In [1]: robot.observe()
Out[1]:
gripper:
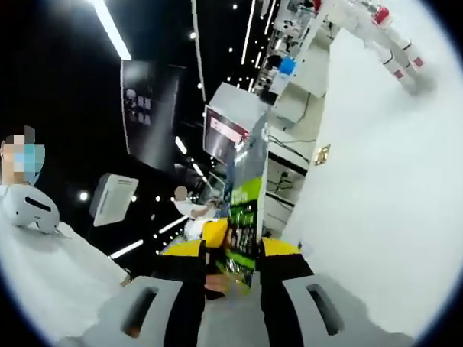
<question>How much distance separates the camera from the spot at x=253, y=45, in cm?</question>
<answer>Seen from the camera, the spot at x=253, y=45 lies at a depth of 442.7 centimeters.</answer>
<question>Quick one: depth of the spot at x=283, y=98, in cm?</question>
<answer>The spot at x=283, y=98 appears at a camera distance of 325.8 centimeters.</answer>
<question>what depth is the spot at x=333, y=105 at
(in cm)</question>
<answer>Judging by eye, the spot at x=333, y=105 is 47.1 centimeters from the camera.</answer>
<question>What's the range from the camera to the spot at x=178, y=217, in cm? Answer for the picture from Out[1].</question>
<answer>The range from the camera to the spot at x=178, y=217 is 480.4 centimeters.</answer>
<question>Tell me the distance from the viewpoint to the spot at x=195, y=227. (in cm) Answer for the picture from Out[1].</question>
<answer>The photo places the spot at x=195, y=227 at a depth of 28.7 centimeters.</answer>
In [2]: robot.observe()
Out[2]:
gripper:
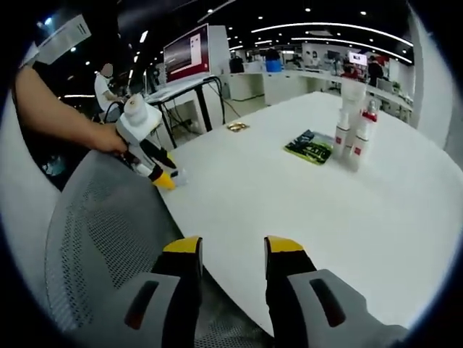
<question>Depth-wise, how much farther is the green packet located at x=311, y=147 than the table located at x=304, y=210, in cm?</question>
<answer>The green packet located at x=311, y=147 sits deeper in the scene than the table located at x=304, y=210, by 13.2 centimeters.</answer>
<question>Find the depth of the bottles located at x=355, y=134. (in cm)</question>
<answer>The bottles located at x=355, y=134 sit 25.0 centimeters from the camera.</answer>
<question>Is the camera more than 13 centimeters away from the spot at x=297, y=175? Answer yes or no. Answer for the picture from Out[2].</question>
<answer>yes</answer>
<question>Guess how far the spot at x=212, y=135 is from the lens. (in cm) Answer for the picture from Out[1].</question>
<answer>Measured from the camera, the spot at x=212, y=135 is 73.9 centimeters away.</answer>
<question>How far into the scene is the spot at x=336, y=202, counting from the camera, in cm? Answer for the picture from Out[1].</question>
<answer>Along the camera's viewing axis, the spot at x=336, y=202 is 28.6 centimeters out.</answer>
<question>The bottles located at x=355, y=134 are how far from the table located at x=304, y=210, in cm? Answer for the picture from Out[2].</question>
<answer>As the crow flies, the table located at x=304, y=210 to the bottles located at x=355, y=134 is 20.8 centimeters.</answer>
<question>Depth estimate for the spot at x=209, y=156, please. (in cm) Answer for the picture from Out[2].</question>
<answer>The range from the camera to the spot at x=209, y=156 is 41.1 centimeters.</answer>
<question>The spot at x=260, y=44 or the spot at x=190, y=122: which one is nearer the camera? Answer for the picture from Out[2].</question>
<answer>Depth-wise, of the spot at x=260, y=44 and the spot at x=190, y=122, the nearer is the spot at x=190, y=122.</answer>
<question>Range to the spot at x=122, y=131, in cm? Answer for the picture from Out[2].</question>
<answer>The spot at x=122, y=131 sits 20.8 centimeters from the camera.</answer>
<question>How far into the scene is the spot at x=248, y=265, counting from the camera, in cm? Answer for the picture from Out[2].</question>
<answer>The distance between the lens and the spot at x=248, y=265 is 18.1 centimeters.</answer>
